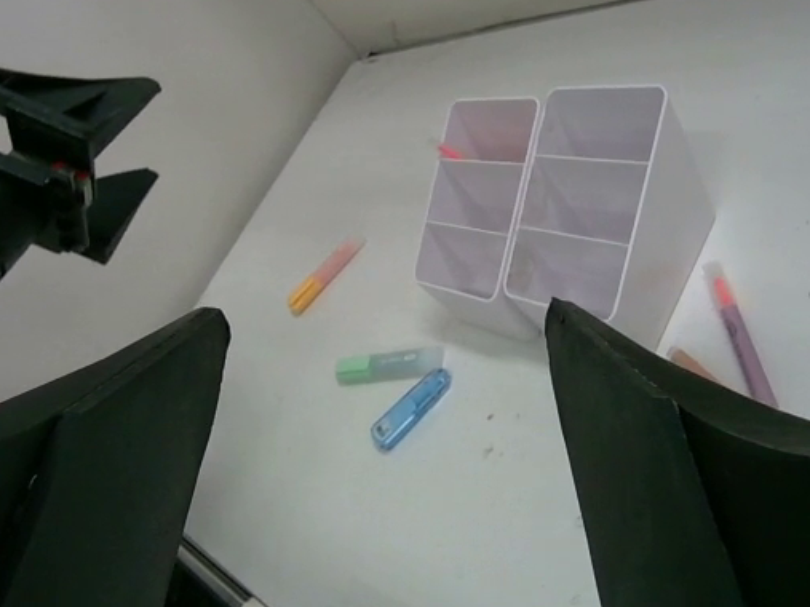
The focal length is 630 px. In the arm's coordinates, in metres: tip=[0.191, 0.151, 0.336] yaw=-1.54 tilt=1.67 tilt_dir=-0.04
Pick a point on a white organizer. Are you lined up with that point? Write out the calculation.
White organizer: at (593, 216)
Going straight down, the gripper lands: below the picture
Offset right in the picture ≈ 0.005 m
Offset up in the picture ≈ 0.275 m
Picture right, in the arm's axes = (cos(yaw), sin(yaw)) = (cos(-1.54), sin(-1.54)) = (0.031, -1.000)
Picture up, in the arm's axes = (-sin(yaw), cos(yaw)) = (1.000, 0.031)
Move = offset right * picture right + offset up * picture up = 0.005 * (0.031, -1.000) + 0.275 * (1.000, 0.031) = (0.275, 0.004) m
Target = tip + move = (0.191, 0.151) + (0.275, 0.004) = (0.466, 0.155) m
Length of the move = sqrt(0.275^2 + 0.004^2) = 0.275 m
Lined up (within 0.02 m)? 0.275 >= 0.02, so no
